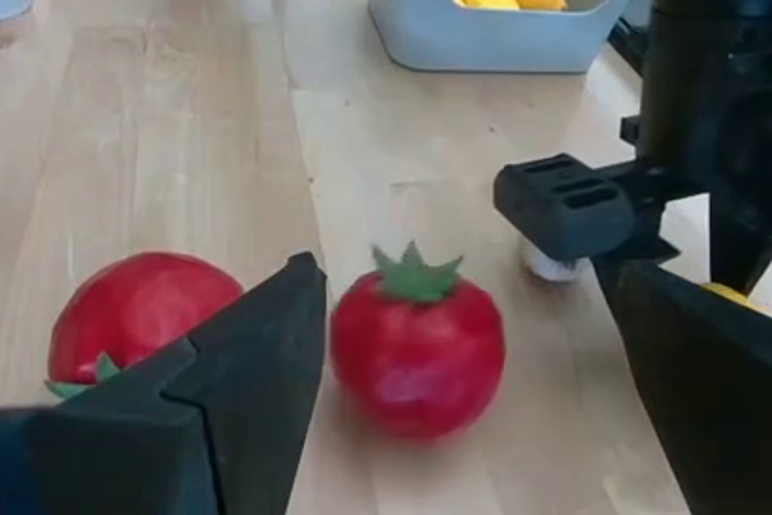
From the wrist camera view, how far is the grey basket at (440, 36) from the fingertips? (Unit: centimeters)
=> Approximately 35.8 cm.
